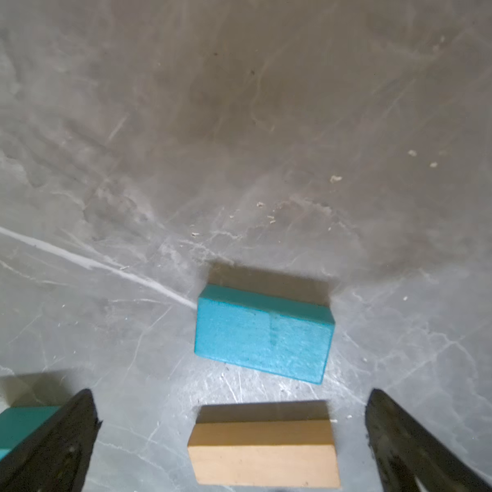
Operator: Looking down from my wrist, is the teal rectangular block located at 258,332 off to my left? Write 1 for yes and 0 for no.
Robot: 0
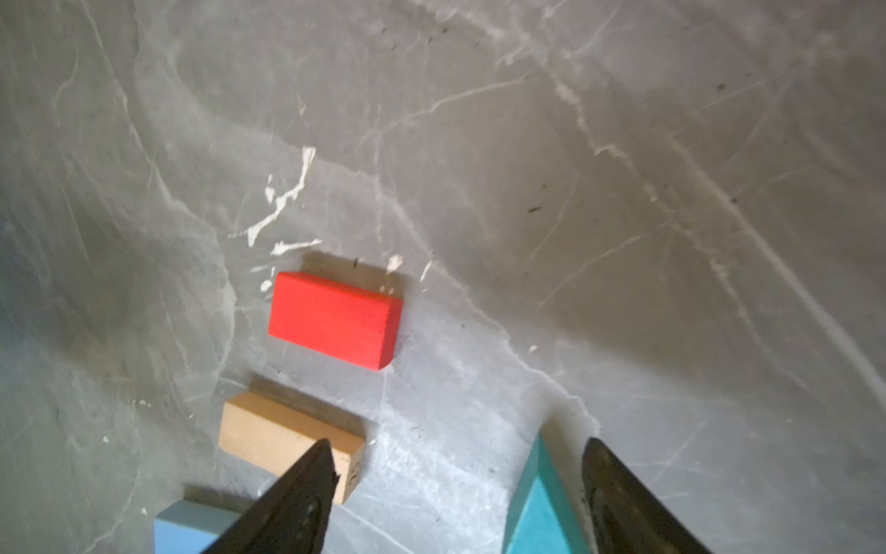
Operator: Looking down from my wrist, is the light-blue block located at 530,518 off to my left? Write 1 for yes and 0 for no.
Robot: 0
